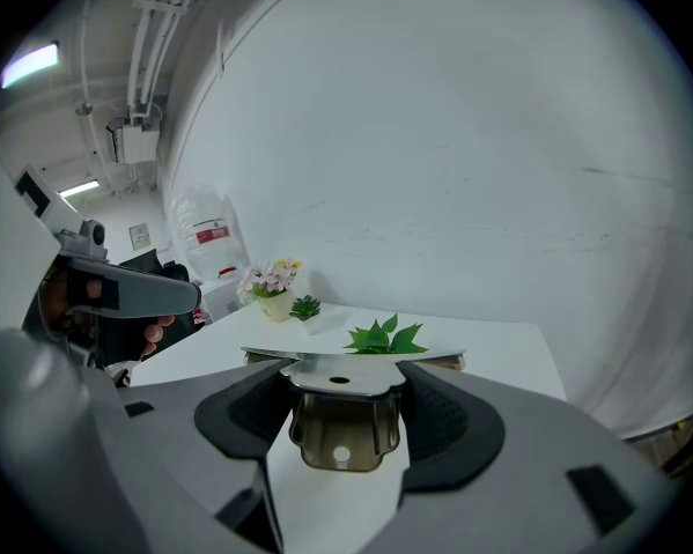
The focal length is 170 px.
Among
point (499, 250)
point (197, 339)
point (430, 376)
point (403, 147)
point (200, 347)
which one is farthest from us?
point (197, 339)

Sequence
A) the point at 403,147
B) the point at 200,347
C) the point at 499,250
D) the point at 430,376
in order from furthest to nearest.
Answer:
1. the point at 200,347
2. the point at 403,147
3. the point at 499,250
4. the point at 430,376

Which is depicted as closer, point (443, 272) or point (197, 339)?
point (443, 272)

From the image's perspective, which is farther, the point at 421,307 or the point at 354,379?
the point at 421,307

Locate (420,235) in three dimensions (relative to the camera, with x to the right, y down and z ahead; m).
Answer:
(0.170, -0.096, 0.379)

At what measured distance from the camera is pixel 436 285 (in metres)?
0.40

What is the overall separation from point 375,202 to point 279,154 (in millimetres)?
407

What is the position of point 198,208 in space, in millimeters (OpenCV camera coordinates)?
(-735, -339, 682)

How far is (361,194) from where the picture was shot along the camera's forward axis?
422 mm

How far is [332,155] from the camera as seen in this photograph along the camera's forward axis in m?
0.42

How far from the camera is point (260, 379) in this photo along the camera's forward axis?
77 mm

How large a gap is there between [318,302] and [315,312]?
2.8 centimetres

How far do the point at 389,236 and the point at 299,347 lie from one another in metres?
0.34

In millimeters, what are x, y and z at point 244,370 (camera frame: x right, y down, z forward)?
(-55, 51, 80)

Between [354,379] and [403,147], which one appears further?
[403,147]

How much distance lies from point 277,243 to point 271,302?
0.30 meters

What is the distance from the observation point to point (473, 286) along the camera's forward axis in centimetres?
34.6

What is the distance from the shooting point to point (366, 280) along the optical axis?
1.663 feet

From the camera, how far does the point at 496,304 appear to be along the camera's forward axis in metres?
0.33

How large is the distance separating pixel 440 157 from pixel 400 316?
14.51 inches

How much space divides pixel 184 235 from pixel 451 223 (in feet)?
3.63

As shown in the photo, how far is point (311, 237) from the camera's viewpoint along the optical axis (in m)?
0.57

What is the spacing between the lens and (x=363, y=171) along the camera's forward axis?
395 mm
